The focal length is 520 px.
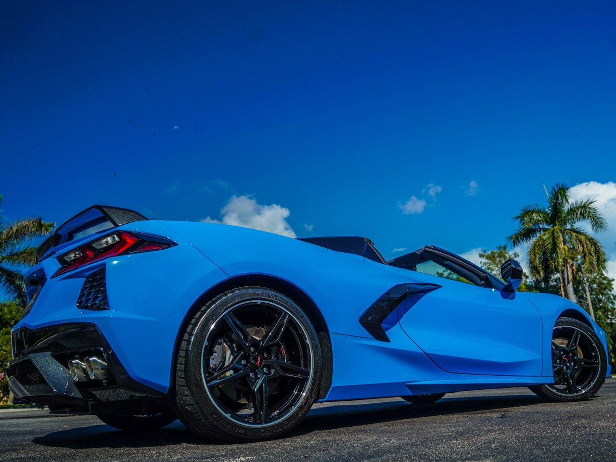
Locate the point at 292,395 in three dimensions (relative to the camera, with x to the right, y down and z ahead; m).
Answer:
(-0.08, 0.85, 2.65)

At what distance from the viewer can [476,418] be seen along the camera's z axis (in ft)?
10.2

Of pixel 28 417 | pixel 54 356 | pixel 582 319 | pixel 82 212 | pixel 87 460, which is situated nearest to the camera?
pixel 87 460

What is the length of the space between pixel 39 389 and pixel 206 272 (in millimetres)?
964

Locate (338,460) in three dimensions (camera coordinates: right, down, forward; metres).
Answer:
(0.11, 0.84, 1.89)

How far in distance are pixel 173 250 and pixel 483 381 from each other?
2383 mm

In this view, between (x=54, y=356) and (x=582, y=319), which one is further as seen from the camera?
(x=582, y=319)

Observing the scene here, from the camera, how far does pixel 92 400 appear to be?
7.61 ft

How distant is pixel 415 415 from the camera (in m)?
3.64

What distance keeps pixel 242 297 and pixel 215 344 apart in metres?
0.26

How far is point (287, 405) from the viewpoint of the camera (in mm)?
2619

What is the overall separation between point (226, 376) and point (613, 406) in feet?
9.03

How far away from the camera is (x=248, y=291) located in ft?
8.58

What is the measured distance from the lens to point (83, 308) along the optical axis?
2.38 m

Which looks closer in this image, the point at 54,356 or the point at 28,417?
the point at 54,356

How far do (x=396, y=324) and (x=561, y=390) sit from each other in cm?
220

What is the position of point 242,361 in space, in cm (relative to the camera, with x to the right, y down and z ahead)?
(-32, 64, 251)

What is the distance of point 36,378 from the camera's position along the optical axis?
251 centimetres

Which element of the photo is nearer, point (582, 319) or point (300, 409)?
point (300, 409)

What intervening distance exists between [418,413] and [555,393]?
4.44 ft

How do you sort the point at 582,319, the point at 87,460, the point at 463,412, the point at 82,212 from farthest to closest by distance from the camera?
the point at 582,319 > the point at 463,412 > the point at 82,212 > the point at 87,460

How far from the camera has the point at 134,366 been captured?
7.52 ft

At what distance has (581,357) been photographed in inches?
180
